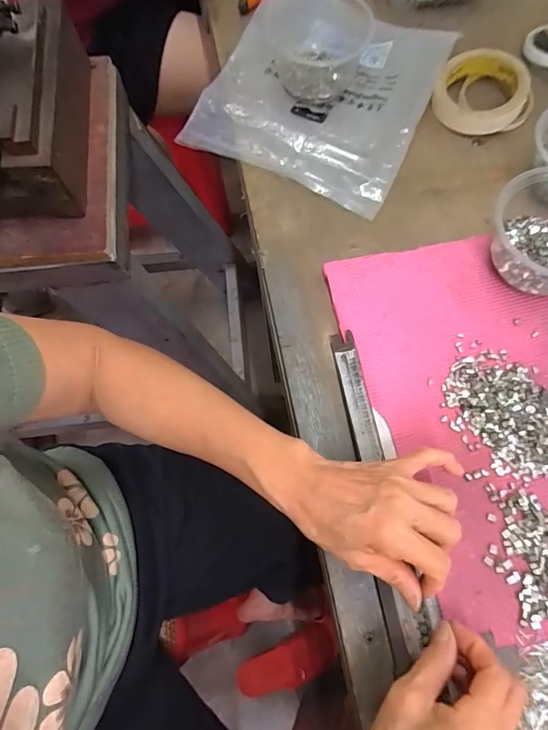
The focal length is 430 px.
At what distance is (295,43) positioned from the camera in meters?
0.517

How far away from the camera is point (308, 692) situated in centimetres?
84.1

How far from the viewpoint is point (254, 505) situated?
22.53 inches

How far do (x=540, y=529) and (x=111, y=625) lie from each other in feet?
1.259

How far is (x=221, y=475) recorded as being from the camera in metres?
0.577

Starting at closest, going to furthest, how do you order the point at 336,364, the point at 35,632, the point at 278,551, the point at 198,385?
the point at 35,632, the point at 198,385, the point at 336,364, the point at 278,551

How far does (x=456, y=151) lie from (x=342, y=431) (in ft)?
1.118

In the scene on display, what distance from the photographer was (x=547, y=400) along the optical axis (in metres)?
0.358

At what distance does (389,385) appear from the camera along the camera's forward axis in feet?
1.239

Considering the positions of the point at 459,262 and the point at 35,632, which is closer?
the point at 35,632

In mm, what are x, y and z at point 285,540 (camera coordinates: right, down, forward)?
(19, 241, 570)

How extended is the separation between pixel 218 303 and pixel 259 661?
2.897ft

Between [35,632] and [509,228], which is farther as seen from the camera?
[509,228]

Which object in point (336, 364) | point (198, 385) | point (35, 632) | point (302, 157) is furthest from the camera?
point (302, 157)

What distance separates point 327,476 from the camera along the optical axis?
30.6 cm

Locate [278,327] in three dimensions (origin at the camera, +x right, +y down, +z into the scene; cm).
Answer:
(0.6, -3.5, 41.6)

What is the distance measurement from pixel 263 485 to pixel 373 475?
80 mm

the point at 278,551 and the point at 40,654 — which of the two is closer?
the point at 40,654

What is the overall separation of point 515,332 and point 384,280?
0.131 meters

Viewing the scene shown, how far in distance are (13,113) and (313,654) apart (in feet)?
3.349

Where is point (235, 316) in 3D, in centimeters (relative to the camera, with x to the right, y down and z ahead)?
(-8.4, -10.8, 101.0)

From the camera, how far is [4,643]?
0.241 meters

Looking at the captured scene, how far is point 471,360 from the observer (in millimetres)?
380
